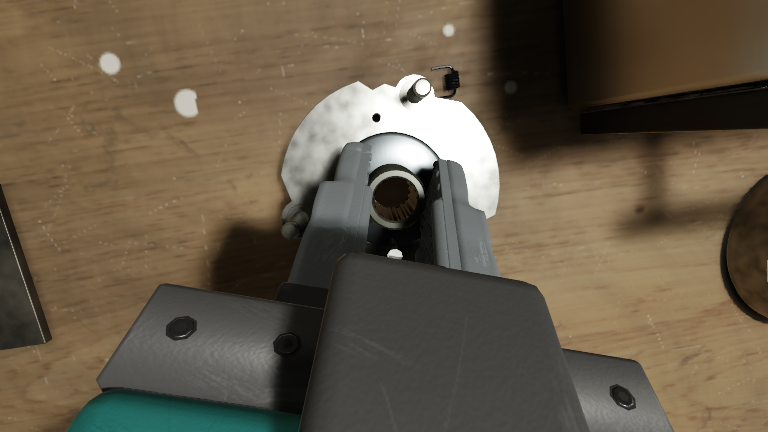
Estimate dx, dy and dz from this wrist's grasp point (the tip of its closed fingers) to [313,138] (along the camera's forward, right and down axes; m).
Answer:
(0.015, -0.036, -0.020)

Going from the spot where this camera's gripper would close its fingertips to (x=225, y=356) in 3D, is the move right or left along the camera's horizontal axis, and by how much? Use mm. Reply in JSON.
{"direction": "left", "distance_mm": 31}

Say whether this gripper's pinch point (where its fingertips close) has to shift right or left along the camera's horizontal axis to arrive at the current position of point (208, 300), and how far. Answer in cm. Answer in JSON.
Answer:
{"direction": "left", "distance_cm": 3.7}

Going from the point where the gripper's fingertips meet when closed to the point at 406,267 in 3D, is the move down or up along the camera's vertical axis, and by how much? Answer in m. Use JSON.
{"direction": "down", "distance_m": 0.021}

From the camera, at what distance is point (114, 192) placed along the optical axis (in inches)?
9.39

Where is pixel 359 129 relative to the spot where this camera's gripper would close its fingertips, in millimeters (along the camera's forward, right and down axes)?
(15, -16, -24)

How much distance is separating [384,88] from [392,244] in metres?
0.068

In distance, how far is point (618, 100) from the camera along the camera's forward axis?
17.8 cm

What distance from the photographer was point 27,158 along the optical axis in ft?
0.764

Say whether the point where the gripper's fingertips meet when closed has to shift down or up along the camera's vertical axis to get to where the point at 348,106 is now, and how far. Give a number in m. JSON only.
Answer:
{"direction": "up", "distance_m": 0.034}

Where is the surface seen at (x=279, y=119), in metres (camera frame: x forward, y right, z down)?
(0.234, -0.062, -0.058)

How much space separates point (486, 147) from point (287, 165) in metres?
0.089

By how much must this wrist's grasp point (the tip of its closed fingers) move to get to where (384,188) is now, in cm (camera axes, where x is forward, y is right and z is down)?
(8.7, -0.5, -0.3)

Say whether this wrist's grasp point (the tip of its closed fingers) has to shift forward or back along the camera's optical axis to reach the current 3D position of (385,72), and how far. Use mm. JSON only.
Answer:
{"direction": "forward", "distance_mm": 74}

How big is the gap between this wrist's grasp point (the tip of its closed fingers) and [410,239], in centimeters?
3.5

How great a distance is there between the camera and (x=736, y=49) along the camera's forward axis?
0.118 metres

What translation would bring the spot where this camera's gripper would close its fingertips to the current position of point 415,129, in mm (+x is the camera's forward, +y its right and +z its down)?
(16, 8, -24)

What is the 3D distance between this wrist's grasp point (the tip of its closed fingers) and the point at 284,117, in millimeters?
110

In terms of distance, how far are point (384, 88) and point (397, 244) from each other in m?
0.070

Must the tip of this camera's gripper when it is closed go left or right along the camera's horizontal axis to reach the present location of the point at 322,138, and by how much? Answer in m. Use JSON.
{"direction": "left", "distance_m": 0.033}
